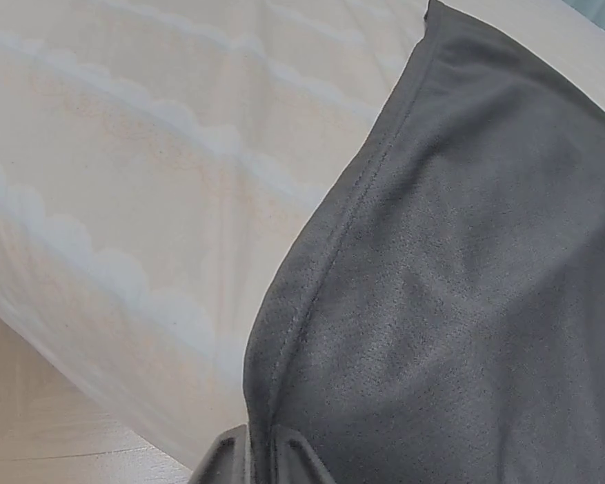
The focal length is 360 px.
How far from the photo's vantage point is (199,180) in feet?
0.476

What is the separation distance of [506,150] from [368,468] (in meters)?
0.199

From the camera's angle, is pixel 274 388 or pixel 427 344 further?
pixel 427 344

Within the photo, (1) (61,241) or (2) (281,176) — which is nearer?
(1) (61,241)

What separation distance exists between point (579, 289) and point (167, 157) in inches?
8.41

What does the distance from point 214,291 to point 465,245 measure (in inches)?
4.41

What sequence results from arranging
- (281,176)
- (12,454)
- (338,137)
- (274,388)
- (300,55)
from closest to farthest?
(274,388)
(281,176)
(338,137)
(300,55)
(12,454)

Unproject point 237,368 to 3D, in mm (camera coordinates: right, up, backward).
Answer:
(-22, -44, -119)

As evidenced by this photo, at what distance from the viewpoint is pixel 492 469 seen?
4.18 inches

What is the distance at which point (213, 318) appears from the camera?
0.401ft

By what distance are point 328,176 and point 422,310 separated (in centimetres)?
7.3

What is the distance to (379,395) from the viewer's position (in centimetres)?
10.9

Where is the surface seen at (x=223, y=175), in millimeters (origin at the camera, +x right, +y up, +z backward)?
(-34, 29, -149)

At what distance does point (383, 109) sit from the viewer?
0.204 meters

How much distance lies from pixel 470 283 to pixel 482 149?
9.7 centimetres

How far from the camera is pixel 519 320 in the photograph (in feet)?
0.459

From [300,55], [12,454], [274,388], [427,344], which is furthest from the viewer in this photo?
[12,454]

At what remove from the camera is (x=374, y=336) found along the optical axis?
0.411 ft

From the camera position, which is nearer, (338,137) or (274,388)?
(274,388)

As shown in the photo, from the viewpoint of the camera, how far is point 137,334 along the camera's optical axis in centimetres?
12.2

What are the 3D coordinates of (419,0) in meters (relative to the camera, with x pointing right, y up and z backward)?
(0.133, 0.264, -0.344)

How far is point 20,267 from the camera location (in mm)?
131

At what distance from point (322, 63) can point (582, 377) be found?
221mm
